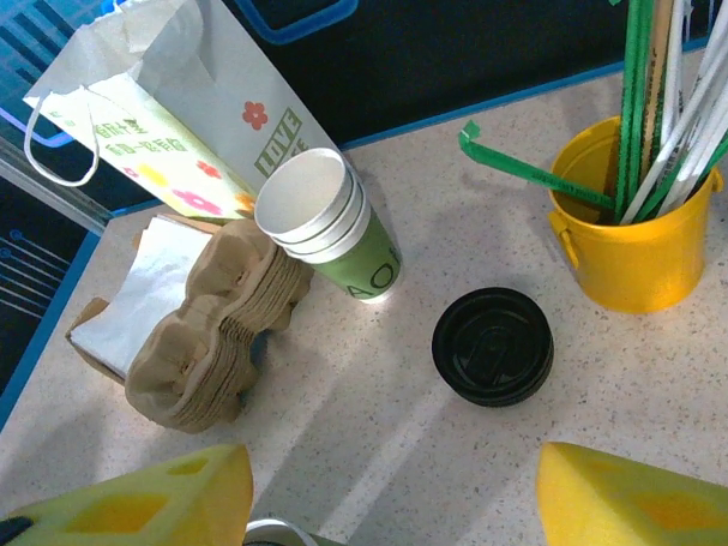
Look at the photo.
(1) What's the remaining forward stroke to the brown cup carrier?
Solution: 338 mm
(2) Is the gap between the fingertips and the yellow straw cup smaller than 100 mm? Yes or no?
Solution: no
(3) How far must I translate sideways so my jaws align with the black lid at (492, 342)?
Solution: right by 81 mm
